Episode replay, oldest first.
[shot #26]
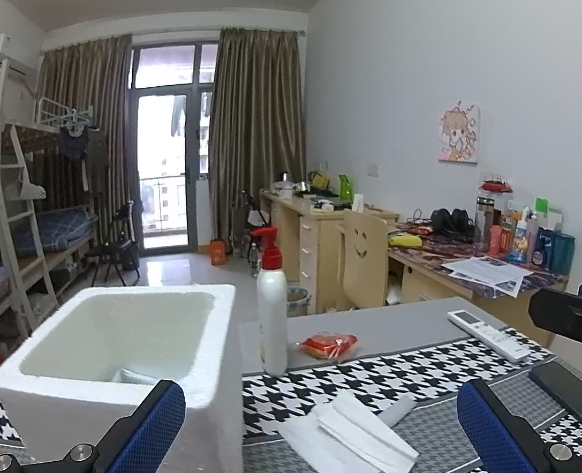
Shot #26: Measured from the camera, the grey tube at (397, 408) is 0.3 metres away.
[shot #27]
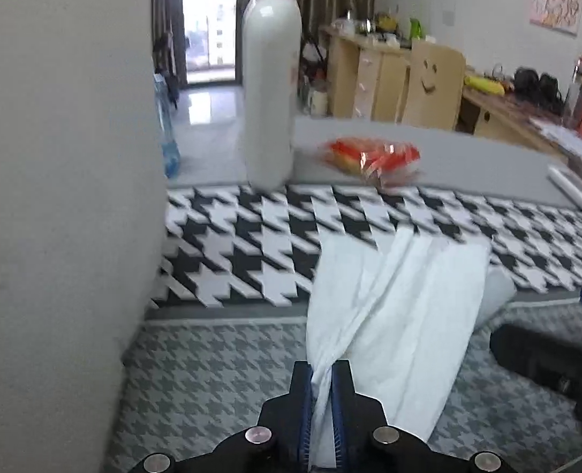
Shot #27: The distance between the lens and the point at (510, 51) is 1.1 metres.
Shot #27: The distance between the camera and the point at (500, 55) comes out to 1.2 metres.
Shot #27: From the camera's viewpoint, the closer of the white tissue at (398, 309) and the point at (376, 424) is the point at (376, 424).
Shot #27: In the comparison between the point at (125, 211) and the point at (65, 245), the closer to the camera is the point at (65, 245).
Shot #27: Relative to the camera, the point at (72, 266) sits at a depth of 0.1 metres.
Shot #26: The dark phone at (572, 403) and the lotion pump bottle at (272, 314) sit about 0.4 metres from each other.
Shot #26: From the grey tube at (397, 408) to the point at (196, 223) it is 3.8 metres.
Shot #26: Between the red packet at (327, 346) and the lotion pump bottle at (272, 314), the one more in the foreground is the lotion pump bottle.
